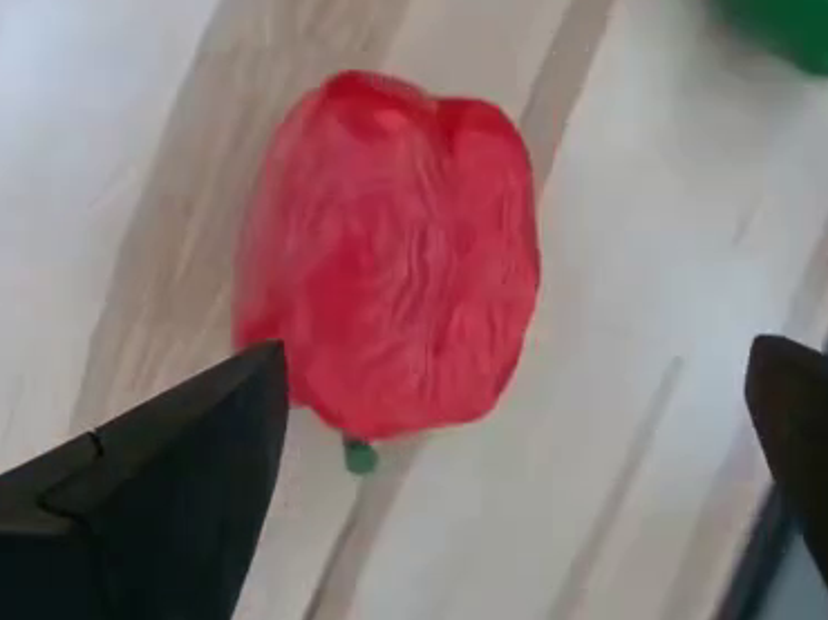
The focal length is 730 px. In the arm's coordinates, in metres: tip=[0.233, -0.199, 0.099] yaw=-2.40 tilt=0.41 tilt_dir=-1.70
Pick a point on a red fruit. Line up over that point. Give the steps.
Red fruit: pixel (388, 254)
Spot straight below the gripper: (431, 319)
Offset right in the picture ~ -0.009 m
Offset up in the picture ~ 0.014 m
Picture right, in the arm's axes = (cos(yaw), sin(yaw)) = (cos(-2.40), sin(-2.40)) = (-0.737, -0.675)
Picture up, in the arm's axes = (-sin(yaw), cos(yaw)) = (0.675, -0.737)
Move = offset right * picture right + offset up * picture up = -0.009 * (-0.737, -0.675) + 0.014 * (0.675, -0.737) = (0.016, -0.004) m
Target = tip + move = (0.233, -0.199) + (0.016, -0.004) = (0.249, -0.203) m
Distance to move = sqrt(0.016**2 + (-0.004)**2) = 0.016 m
Lined up already (within 0.02 m)? 0.016 < 0.02, so yes
